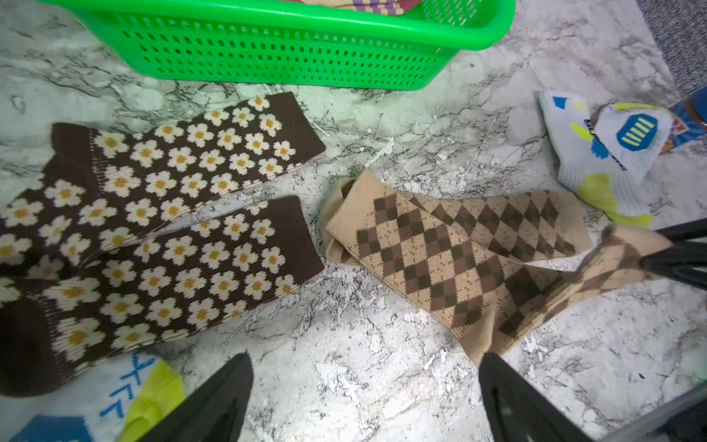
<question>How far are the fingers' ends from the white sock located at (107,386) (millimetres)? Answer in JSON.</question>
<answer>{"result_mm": 177}</answer>
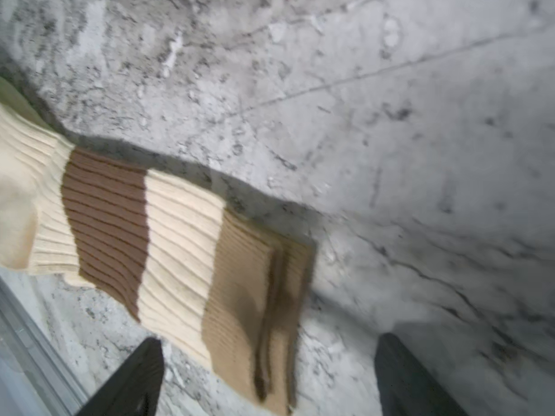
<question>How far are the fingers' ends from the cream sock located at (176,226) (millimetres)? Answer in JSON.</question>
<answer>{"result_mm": 60}</answer>
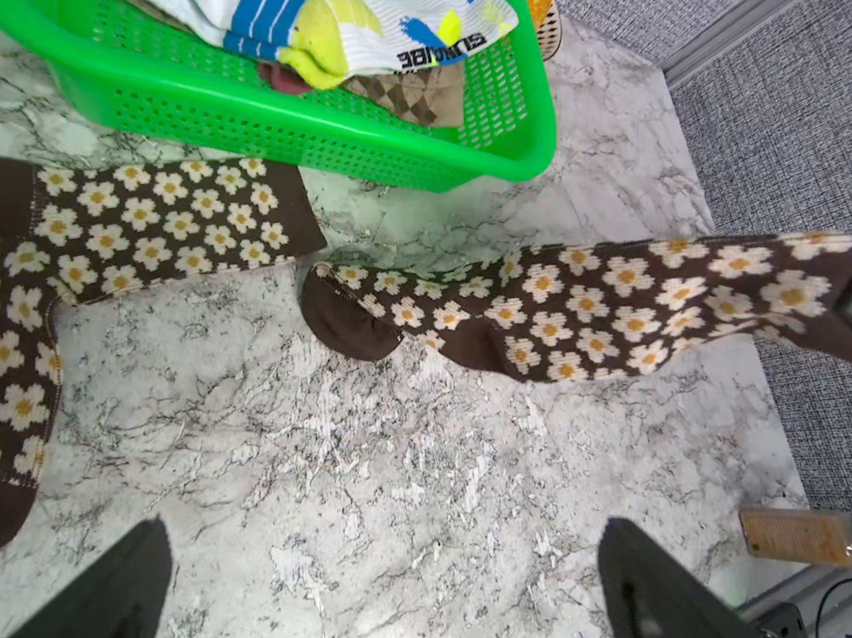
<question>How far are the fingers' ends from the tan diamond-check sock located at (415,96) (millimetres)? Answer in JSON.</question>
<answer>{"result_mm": 384}</answer>
